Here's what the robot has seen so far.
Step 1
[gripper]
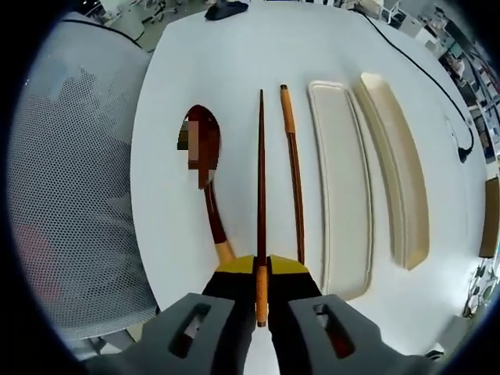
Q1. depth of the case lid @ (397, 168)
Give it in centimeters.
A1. 12.8

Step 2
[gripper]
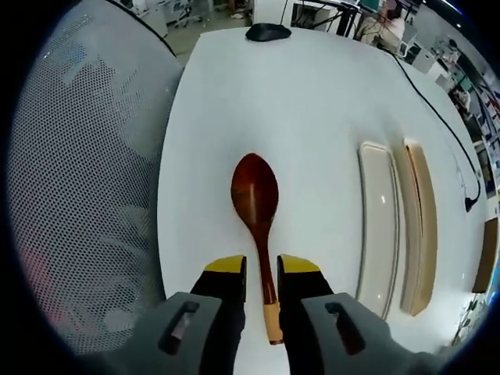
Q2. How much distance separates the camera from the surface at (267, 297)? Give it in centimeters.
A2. 11.4

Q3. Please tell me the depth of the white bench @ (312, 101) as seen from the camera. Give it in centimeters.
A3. 18.9

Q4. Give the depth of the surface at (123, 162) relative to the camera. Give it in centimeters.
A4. 12.9

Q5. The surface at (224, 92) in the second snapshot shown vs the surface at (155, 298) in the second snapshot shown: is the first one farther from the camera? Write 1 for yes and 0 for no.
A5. 1

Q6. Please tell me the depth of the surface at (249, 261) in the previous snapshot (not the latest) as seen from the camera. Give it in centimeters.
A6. 9.6

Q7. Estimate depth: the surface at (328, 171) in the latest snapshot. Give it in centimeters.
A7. 15.8

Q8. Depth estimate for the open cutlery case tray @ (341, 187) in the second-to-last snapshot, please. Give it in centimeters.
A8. 14.3

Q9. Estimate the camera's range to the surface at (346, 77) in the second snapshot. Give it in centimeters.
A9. 21.5

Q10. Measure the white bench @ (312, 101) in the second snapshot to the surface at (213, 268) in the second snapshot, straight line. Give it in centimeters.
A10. 21.1

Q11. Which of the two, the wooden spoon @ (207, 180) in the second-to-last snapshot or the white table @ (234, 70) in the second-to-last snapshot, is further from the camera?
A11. white table

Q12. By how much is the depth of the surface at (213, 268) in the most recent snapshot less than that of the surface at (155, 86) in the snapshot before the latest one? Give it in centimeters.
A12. 9.5

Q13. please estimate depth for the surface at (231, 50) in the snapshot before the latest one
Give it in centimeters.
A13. 18.5

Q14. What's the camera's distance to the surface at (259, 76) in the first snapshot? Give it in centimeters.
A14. 17.1

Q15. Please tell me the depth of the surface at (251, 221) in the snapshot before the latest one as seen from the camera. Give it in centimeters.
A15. 14.0

